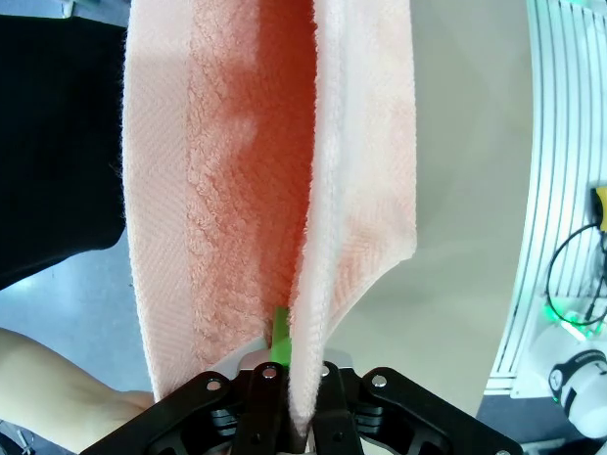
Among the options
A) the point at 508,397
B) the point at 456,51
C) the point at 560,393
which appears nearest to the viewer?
the point at 456,51

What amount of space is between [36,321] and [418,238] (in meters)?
2.43

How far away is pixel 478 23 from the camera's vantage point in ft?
1.28

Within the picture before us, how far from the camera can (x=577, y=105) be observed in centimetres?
50.1

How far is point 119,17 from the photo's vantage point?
141.4cm

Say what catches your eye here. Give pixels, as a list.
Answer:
- towel [242,188]

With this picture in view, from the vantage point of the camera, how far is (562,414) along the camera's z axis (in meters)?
1.44

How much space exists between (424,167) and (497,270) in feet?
0.60

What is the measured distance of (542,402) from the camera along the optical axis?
144.1 centimetres

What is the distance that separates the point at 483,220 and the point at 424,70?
216 mm

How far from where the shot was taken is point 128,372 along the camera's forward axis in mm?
1741

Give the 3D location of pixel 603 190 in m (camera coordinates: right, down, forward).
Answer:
(0.552, -0.071, 0.484)

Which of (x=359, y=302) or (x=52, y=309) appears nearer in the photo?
(x=359, y=302)

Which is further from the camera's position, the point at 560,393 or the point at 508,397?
the point at 508,397

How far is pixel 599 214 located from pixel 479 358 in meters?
0.39

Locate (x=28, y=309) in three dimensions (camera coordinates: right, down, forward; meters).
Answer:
(-1.832, 0.543, 1.825)

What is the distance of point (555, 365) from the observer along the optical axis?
0.50 metres

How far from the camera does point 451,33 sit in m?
0.40
